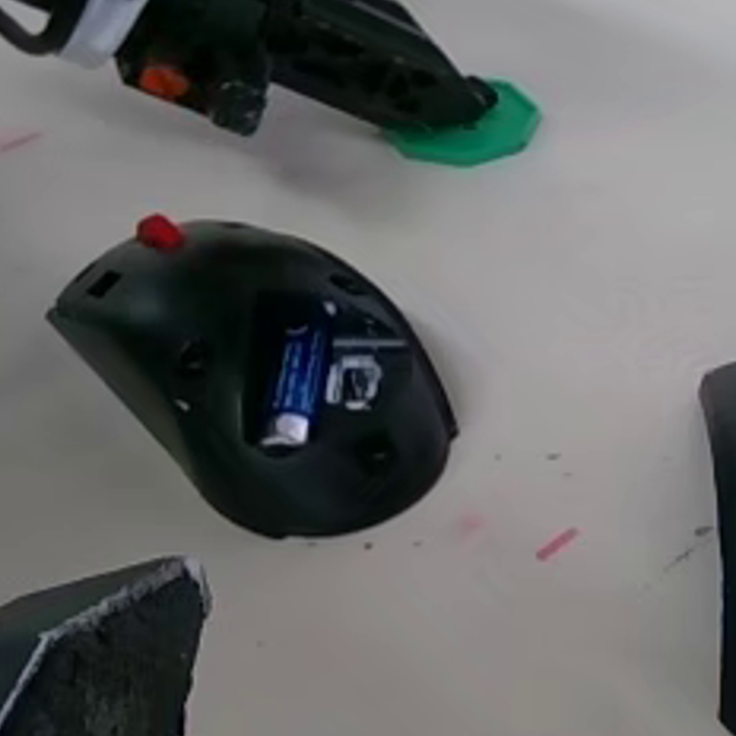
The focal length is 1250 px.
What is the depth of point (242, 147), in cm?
37.5
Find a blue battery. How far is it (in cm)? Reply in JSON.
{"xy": [302, 366], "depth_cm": 26.1}
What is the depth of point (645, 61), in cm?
41.7
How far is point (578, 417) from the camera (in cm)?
29.7
